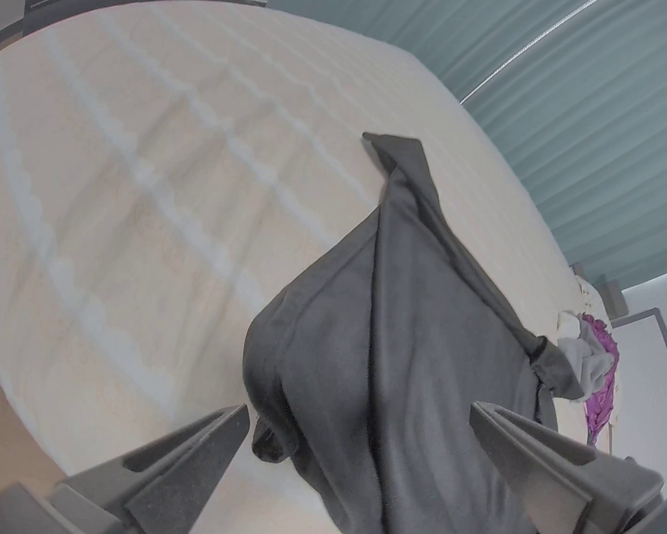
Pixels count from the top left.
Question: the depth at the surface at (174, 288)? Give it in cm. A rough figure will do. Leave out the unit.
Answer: 12

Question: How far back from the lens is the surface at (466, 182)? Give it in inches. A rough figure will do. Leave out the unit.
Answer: 17

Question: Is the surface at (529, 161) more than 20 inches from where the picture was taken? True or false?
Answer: true

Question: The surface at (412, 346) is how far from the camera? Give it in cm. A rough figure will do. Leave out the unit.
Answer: 18

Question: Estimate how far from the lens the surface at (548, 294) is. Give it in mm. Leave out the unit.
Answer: 494

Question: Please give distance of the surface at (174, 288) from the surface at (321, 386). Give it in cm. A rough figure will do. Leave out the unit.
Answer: 10

